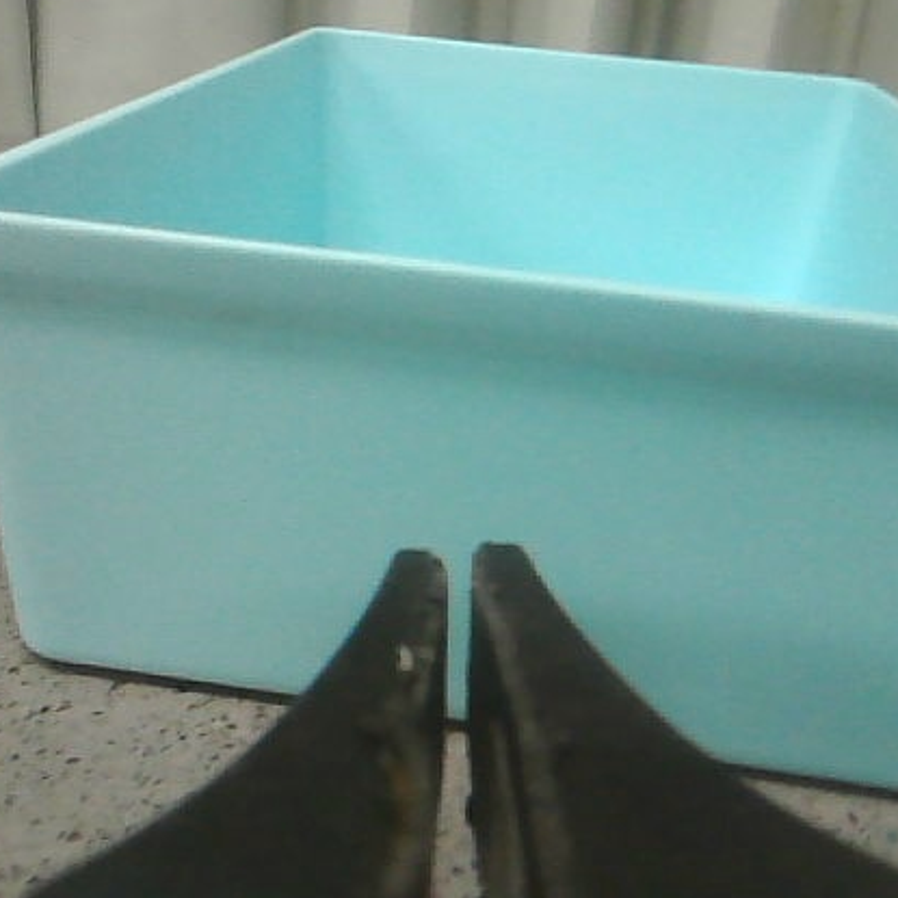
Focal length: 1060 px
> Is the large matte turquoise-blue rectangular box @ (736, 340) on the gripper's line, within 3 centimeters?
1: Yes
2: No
2: No
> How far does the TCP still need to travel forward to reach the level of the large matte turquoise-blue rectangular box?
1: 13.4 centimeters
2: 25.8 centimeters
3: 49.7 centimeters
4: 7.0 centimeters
4: 7.0 centimeters
